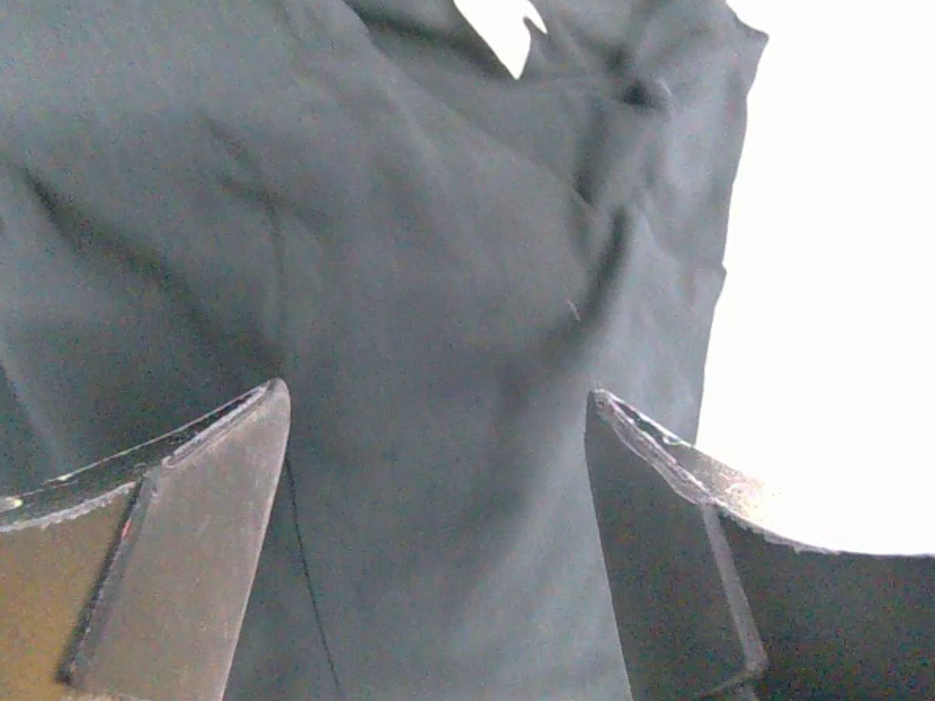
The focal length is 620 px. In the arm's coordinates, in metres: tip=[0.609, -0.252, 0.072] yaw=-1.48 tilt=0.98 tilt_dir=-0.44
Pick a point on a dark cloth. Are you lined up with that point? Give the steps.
Dark cloth: at (250, 167)
Spot straight below the gripper: (351, 377)
Offset right in the image ≈ -0.031 m
Offset up in the image ≈ 0.058 m
Image right, in the arm's axes = (cos(yaw), sin(yaw)) = (cos(-1.48), sin(-1.48)) = (0.091, -0.996)
Image up, in the arm's axes = (-sin(yaw), cos(yaw)) = (0.996, 0.091)
Move = offset right × image right + offset up × image up = -0.031 × (0.091, -0.996) + 0.058 × (0.996, 0.091) = (0.055, 0.036) m
Goal = tip + move = (0.609, -0.252) + (0.055, 0.036) = (0.664, -0.216) m
Distance to move = √(0.055² + 0.036²) = 0.066 m
Lined up (within 0.02 m)? 0.066 ≥ 0.02, so no
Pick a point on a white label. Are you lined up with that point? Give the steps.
White label: at (498, 11)
Spot straight below the gripper: (351, 377)
Offset right in the image ≈ 0.048 m
Offset up in the image ≈ 0.116 m
Image right, in the arm's axes = (cos(yaw), sin(yaw)) = (cos(-1.48), sin(-1.48)) = (0.091, -0.996)
Image up, in the arm's axes = (-sin(yaw), cos(yaw)) = (0.996, 0.091)
Move = offset right × image right + offset up × image up = 0.048 × (0.091, -0.996) + 0.116 × (0.996, 0.091) = (0.120, -0.037) m
Goal = tip + move = (0.609, -0.252) + (0.120, -0.037) = (0.729, -0.289) m
Distance to move = √(0.120² + (-0.037)²) = 0.126 m
Lined up (within 0.02 m)? 0.126 ≥ 0.02, so no
